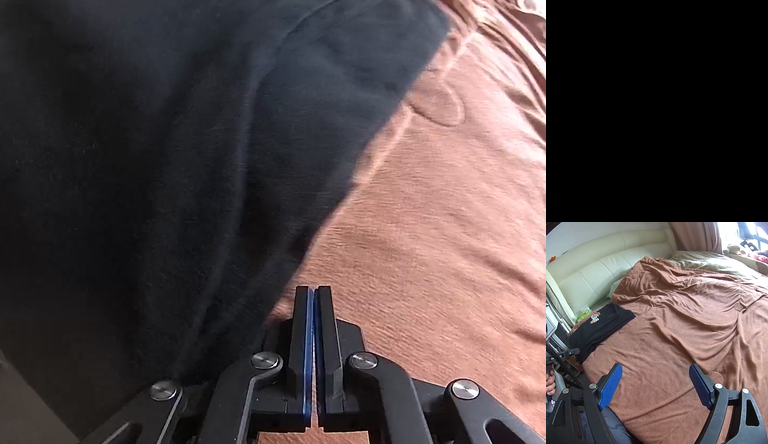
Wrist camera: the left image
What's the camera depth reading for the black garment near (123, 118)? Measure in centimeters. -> 9.5cm
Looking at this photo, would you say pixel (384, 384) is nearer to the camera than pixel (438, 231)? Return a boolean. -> true
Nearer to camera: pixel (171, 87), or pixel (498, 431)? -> pixel (498, 431)
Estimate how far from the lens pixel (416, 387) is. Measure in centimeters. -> 7.0cm
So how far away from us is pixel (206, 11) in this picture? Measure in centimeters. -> 12.7cm
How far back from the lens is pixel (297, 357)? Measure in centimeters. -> 8.0cm
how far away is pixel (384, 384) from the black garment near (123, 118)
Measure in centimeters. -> 10.7cm
